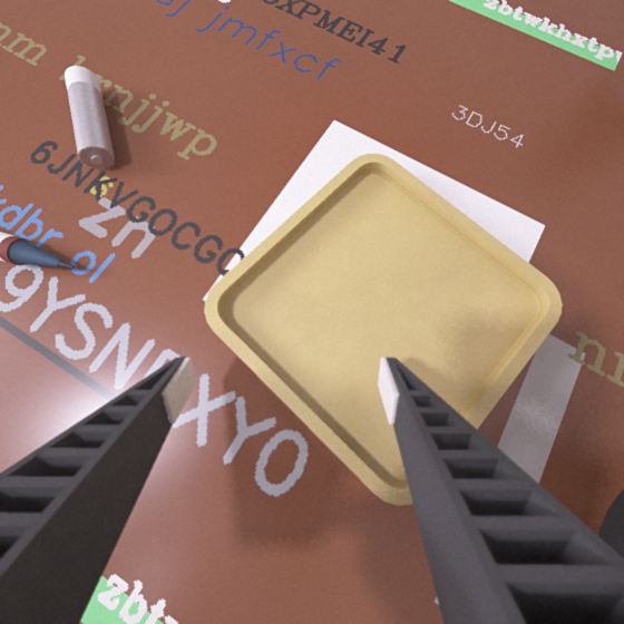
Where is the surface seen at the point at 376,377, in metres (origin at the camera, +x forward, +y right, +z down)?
(0.125, 0.026, 0.027)

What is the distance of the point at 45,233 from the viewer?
14.1 centimetres

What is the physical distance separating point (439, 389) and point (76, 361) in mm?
150

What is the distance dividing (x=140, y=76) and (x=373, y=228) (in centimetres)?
15.3

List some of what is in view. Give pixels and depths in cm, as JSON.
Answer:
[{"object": "tray", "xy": [376, 302], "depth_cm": 13.3}, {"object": "battery", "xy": [89, 118], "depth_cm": 14.2}]

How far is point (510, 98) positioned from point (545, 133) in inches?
1.07

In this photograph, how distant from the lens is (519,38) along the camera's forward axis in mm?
180

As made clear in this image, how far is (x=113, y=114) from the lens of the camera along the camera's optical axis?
0.159 m

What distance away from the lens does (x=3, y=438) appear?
11.8 cm

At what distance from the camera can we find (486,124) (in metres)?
0.163

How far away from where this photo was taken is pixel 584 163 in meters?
0.158

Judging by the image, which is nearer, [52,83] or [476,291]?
[476,291]

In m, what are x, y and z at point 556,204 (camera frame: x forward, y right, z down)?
(0.151, 0.121, -0.053)

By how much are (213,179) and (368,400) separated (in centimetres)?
12.6

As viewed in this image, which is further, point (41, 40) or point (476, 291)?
point (41, 40)

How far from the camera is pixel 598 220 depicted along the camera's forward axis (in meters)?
0.149

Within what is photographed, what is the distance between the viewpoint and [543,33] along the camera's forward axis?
0.594 feet

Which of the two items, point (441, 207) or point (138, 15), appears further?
point (138, 15)
